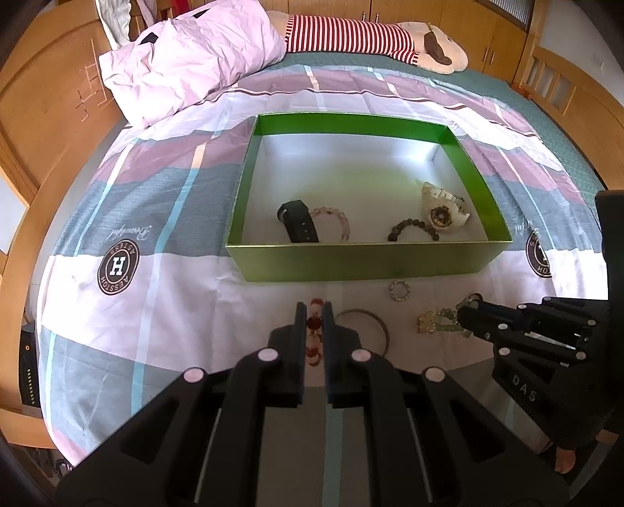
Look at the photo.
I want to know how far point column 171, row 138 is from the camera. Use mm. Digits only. 378
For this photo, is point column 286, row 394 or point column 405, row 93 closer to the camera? point column 286, row 394
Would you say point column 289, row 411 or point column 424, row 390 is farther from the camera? point column 289, row 411
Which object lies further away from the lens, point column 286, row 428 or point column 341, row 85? point column 341, row 85
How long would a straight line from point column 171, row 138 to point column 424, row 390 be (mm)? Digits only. 519
